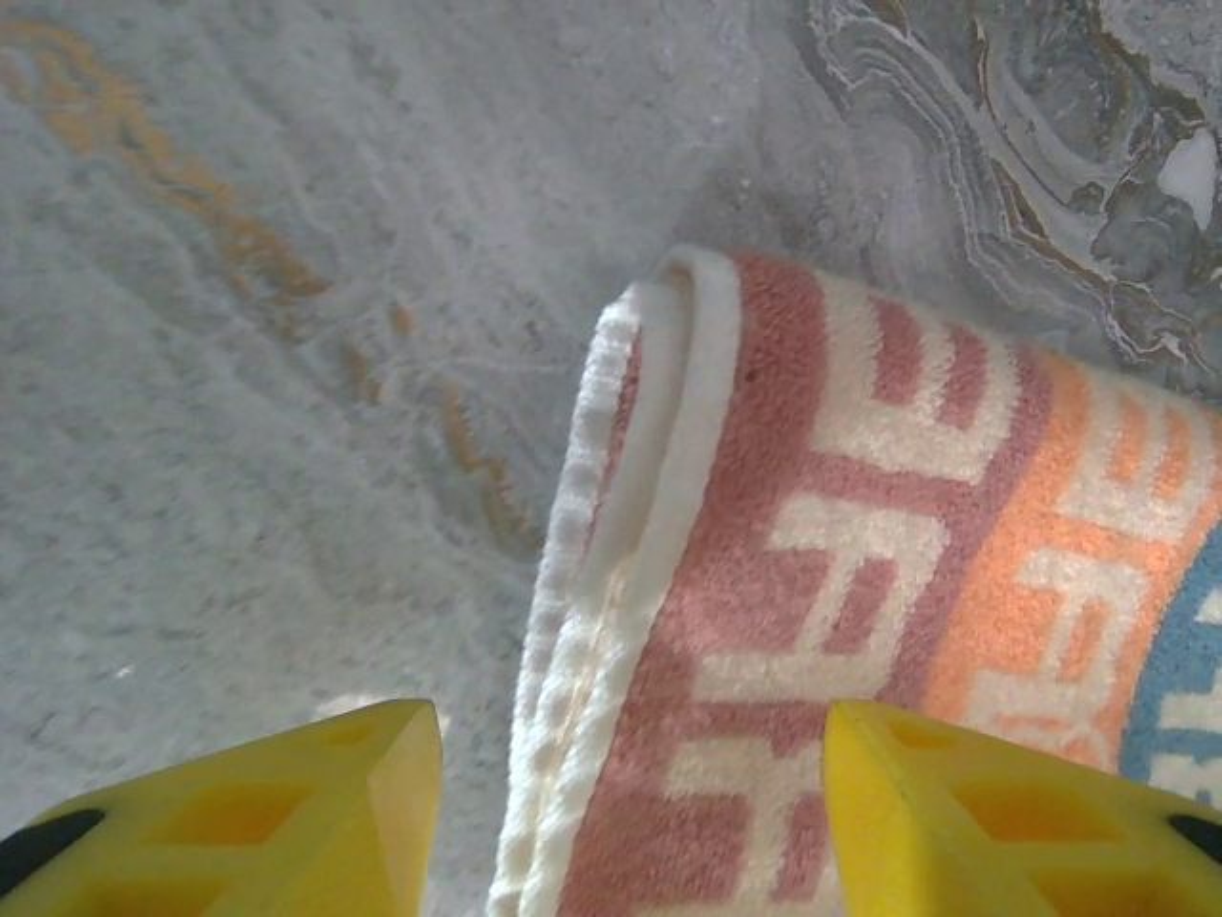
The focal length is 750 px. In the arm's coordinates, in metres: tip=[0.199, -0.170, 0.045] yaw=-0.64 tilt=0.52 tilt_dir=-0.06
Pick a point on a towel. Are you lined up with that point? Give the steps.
Towel: at (837, 491)
Going straight down, the gripper lands at: (585, 690)
Error right in the image: about 0.037 m
Error up in the image: about 0.027 m
Image right, in the arm's axes = (cos(yaw), sin(yaw)) = (cos(-0.64), sin(-0.64)) = (0.802, -0.597)
Image up, in the arm's axes = (-sin(yaw), cos(yaw)) = (0.597, 0.802)
Move = error right * image right + error up * image up = 0.037 * (0.802, -0.597) + 0.027 * (0.597, 0.802) = (0.046, 0.000) m
Target = tip + move = (0.199, -0.170) + (0.046, 0.000) = (0.245, -0.170) m
Length of the move = sqrt(0.046^2 + 0.000^2) = 0.046 m
Lined up (within 0.02 m)? 0.046 >= 0.02, so no
